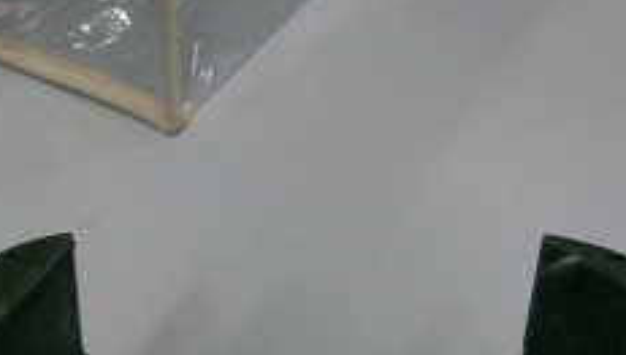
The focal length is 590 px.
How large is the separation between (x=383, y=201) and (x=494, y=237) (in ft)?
0.13

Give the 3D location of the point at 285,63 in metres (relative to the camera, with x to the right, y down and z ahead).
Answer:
(-0.013, -0.052, 0.275)

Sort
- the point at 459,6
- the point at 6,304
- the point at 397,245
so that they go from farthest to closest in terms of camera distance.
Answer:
1. the point at 459,6
2. the point at 397,245
3. the point at 6,304

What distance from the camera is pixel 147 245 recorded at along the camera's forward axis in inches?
8.30

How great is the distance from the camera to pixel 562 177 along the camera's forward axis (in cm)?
22.5

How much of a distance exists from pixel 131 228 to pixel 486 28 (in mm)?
183

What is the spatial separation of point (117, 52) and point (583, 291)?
9.93 inches

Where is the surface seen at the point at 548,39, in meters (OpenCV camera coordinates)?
(0.103, -0.060, 0.277)

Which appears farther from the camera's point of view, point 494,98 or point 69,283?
point 494,98

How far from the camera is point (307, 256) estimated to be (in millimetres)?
206

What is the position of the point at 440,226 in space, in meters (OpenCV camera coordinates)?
(0.044, 0.018, 0.212)

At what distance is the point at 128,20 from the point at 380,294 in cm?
19.9

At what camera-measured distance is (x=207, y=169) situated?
235 millimetres

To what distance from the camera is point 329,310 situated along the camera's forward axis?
0.19 m

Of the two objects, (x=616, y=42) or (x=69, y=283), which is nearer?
(x=69, y=283)

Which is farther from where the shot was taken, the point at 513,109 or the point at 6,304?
the point at 513,109

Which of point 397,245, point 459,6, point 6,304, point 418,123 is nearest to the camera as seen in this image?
point 6,304

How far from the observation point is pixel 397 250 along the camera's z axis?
206 millimetres

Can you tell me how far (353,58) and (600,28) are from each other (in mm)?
109

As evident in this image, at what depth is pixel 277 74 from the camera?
0.27 metres

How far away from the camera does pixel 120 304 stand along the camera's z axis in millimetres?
195

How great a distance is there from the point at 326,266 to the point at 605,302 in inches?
4.90

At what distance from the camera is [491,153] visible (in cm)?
23.4
